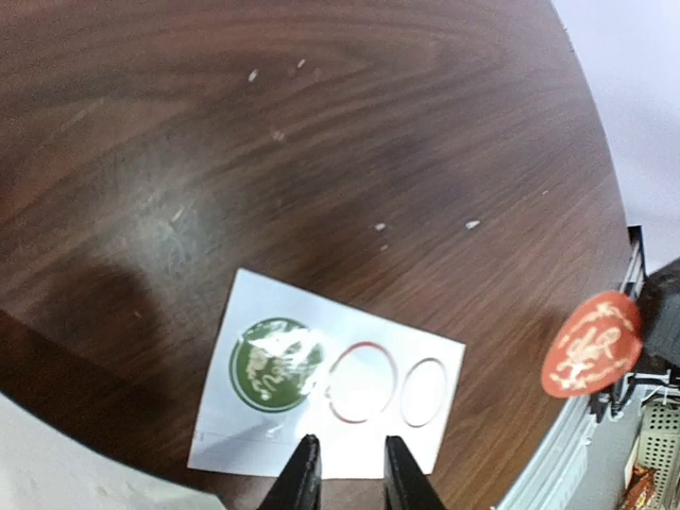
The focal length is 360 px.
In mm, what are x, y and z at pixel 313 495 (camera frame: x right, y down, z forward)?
(-9, 62, 83)

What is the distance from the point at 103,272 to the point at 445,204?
143 mm

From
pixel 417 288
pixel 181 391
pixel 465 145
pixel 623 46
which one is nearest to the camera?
pixel 181 391

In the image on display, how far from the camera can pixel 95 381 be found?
81mm

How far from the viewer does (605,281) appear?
0.311 m

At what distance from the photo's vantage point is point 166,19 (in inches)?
3.69

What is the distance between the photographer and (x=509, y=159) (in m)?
0.202

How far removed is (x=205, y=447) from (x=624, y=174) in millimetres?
586

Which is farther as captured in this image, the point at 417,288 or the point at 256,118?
the point at 417,288

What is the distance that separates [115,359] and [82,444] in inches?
1.17

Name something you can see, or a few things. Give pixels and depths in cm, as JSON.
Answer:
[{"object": "round red sticker", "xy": [592, 344], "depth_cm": 6.6}, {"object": "white sticker card", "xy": [330, 388], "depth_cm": 12.4}]

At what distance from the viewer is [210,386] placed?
0.101 meters

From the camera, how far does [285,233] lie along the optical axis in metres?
0.118

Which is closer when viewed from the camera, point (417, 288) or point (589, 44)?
point (417, 288)

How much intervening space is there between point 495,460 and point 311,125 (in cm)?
21.0

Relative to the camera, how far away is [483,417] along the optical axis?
0.177 metres

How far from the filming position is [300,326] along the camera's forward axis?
0.119 m

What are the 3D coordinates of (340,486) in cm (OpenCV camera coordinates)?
(-0.3, 8.8, 12.4)
